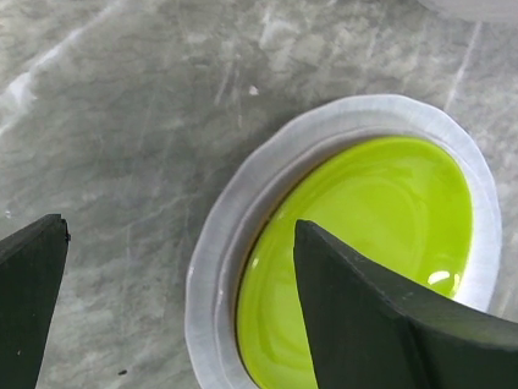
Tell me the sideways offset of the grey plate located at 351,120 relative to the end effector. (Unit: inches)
Right: 3.2 inches
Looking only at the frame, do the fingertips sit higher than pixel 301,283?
Yes
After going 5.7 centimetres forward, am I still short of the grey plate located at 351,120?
Yes
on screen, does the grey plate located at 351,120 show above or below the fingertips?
Above
